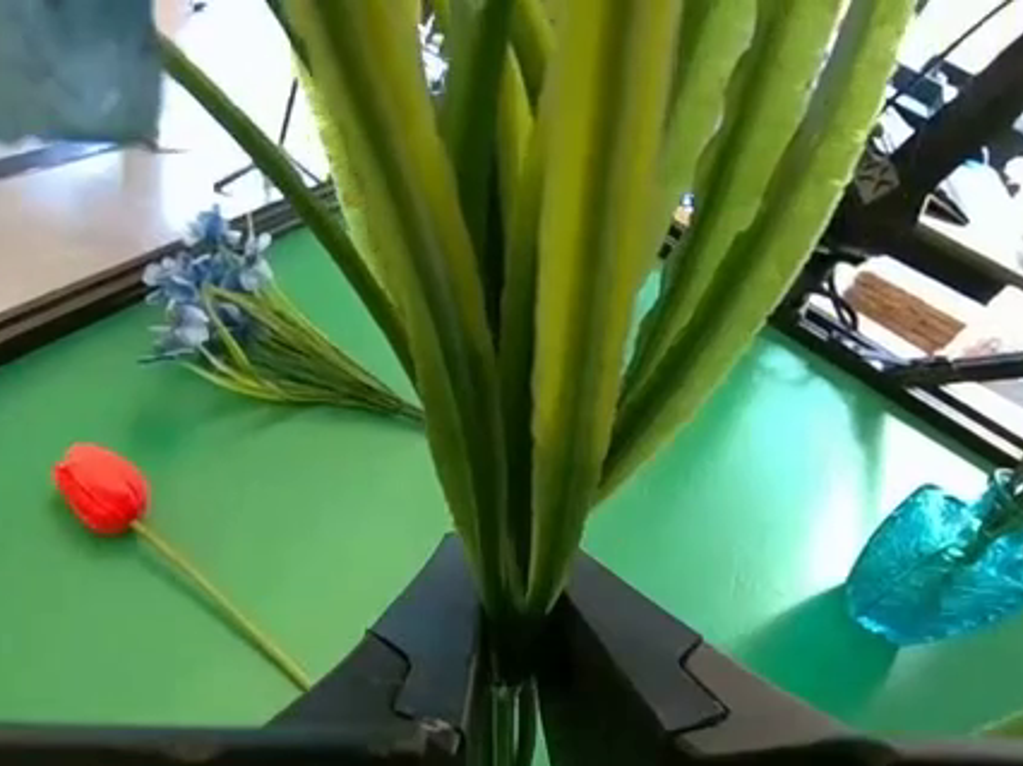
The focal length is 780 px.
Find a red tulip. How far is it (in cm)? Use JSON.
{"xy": [104, 488], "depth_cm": 37.6}
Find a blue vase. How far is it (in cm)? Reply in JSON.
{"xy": [942, 579], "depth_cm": 49.6}
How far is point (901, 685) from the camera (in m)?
0.512
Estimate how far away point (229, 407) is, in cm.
47.7
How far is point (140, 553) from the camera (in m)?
0.388
